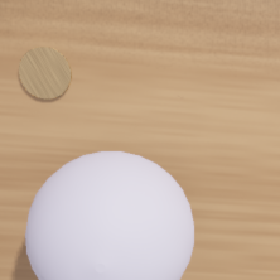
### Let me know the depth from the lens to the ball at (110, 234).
15.6cm

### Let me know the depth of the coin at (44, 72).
21.2cm

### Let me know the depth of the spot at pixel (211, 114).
21.1cm

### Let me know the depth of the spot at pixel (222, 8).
20.4cm

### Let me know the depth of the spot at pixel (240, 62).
20.7cm

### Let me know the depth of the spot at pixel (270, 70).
20.6cm

